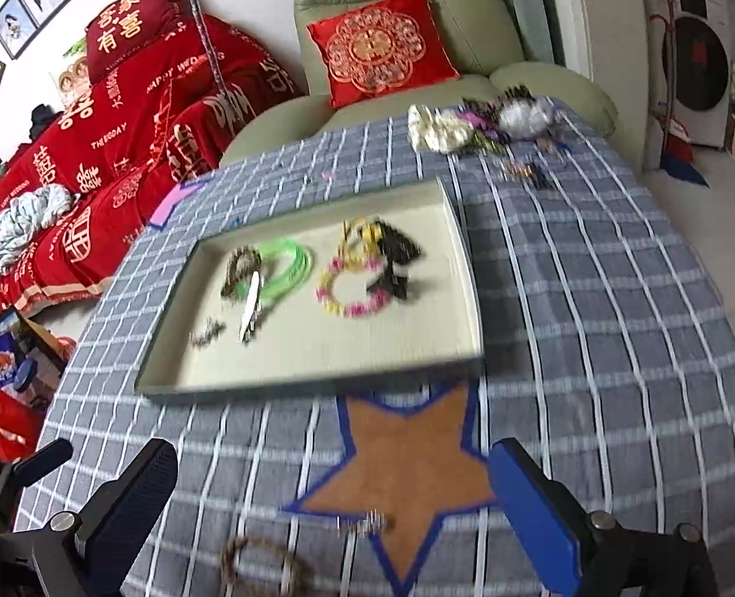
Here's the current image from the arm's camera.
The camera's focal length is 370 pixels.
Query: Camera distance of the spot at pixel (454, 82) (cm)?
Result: 92.7 cm
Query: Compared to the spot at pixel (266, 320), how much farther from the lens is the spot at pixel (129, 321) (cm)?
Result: 7.8 cm
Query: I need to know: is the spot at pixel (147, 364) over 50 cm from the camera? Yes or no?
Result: no
